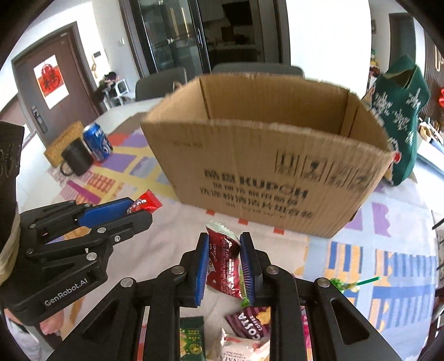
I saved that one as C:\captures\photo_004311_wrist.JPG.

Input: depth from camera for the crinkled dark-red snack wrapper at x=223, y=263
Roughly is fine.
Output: 10cm
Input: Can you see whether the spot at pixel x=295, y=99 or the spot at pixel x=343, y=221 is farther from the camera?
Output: The spot at pixel x=295, y=99
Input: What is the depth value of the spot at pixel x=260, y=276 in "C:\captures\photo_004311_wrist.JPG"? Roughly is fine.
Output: 7cm
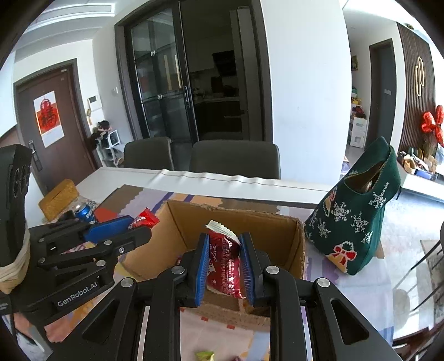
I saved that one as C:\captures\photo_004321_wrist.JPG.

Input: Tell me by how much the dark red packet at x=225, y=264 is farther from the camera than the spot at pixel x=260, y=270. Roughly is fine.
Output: 3cm
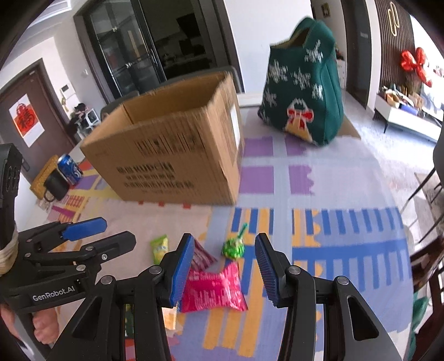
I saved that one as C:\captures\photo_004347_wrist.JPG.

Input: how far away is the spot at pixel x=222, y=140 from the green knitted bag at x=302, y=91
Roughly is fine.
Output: 18cm
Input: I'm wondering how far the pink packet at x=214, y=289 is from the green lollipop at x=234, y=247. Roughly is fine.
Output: 5cm
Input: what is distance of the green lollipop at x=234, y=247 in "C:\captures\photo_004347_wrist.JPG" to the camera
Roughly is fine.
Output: 18cm
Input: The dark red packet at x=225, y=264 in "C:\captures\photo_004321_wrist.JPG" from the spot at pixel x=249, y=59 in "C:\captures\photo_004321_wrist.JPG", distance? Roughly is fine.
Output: 151cm
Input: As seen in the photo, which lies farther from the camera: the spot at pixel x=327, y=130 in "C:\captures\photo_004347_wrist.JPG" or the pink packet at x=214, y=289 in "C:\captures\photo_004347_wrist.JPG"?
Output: The spot at pixel x=327, y=130 in "C:\captures\photo_004347_wrist.JPG"
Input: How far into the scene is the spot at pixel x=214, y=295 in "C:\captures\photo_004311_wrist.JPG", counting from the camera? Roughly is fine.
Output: 17cm
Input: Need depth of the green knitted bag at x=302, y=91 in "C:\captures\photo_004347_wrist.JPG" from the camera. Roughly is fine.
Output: 23cm
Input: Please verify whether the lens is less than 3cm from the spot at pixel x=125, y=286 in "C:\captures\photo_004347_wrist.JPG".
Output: No
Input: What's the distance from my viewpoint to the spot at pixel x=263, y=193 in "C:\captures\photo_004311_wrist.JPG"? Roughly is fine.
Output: 16cm
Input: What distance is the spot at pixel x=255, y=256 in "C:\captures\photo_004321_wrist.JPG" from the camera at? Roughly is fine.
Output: 8cm
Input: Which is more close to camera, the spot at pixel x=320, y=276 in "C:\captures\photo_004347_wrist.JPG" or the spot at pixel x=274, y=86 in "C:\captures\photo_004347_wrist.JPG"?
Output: The spot at pixel x=320, y=276 in "C:\captures\photo_004347_wrist.JPG"
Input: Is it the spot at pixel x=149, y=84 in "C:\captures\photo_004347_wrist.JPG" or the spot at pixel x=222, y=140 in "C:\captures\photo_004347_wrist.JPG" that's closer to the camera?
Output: The spot at pixel x=222, y=140 in "C:\captures\photo_004347_wrist.JPG"
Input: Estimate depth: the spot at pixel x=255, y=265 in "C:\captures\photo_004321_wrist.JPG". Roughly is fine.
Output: 8cm
